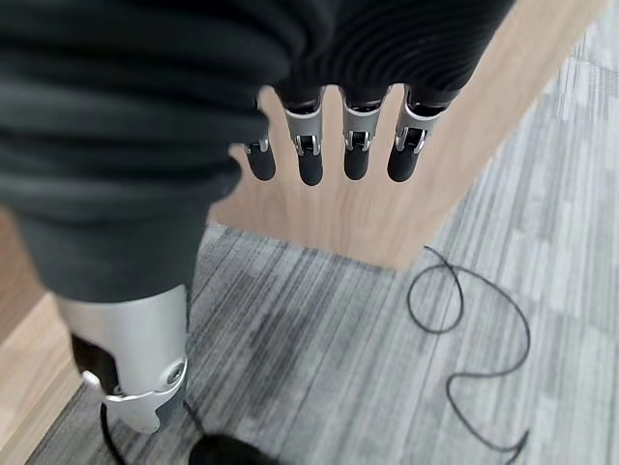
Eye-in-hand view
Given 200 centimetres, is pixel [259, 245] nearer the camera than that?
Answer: yes
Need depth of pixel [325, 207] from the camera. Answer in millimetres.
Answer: 472 millimetres or so.
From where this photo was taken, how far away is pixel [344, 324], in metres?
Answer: It's roughly 0.579 metres from the lens.
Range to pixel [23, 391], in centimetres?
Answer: 46.4 centimetres.
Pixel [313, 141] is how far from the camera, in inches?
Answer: Looks like 6.1 inches.
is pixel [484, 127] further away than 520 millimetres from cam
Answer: no
